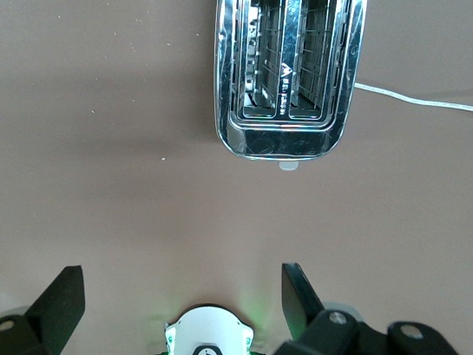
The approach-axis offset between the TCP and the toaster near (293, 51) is 21.0 centimetres.
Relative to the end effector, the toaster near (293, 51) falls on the right.
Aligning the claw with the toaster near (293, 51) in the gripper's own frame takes 10.7 centimetres to the right and 13.9 centimetres up.
